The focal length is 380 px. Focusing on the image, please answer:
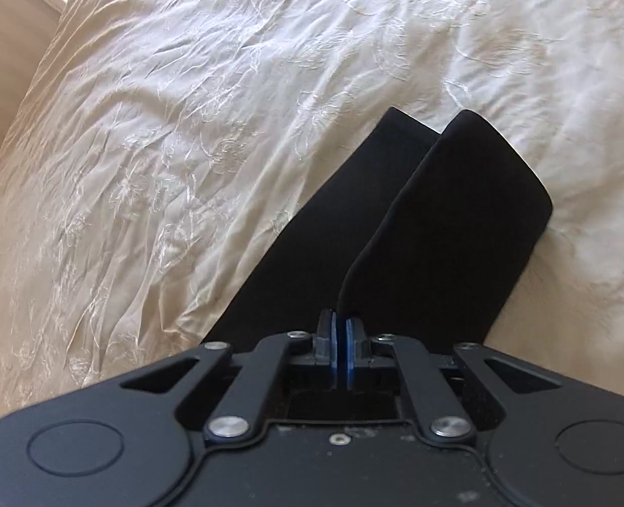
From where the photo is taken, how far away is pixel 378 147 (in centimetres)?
24.5

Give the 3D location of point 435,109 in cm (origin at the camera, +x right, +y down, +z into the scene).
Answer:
(8.4, -9.8, 23.5)

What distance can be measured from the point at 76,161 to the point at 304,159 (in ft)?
1.507

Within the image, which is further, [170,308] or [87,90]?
[87,90]

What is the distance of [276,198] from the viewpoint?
28.5cm

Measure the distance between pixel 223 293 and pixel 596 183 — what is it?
273 millimetres

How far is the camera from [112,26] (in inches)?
25.37

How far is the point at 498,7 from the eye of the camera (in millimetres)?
225

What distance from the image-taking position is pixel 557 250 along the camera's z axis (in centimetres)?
17.8

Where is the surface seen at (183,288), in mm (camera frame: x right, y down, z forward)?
(-111, 31, 312)

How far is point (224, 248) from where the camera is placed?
0.991 ft

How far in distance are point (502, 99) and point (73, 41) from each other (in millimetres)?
1025

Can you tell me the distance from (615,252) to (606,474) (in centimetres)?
18.0

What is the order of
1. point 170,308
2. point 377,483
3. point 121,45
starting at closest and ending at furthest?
1. point 377,483
2. point 170,308
3. point 121,45

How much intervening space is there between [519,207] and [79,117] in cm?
72.7

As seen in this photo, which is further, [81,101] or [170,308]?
[81,101]

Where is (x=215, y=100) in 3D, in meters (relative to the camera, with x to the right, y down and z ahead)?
(-0.102, -0.156, 0.359)

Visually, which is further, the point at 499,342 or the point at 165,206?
the point at 165,206

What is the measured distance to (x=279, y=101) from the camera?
310 mm

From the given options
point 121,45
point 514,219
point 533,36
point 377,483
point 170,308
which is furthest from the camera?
point 121,45

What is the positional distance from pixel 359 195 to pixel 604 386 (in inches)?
7.58

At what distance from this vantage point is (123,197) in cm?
39.6

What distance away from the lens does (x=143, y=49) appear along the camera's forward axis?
515 mm
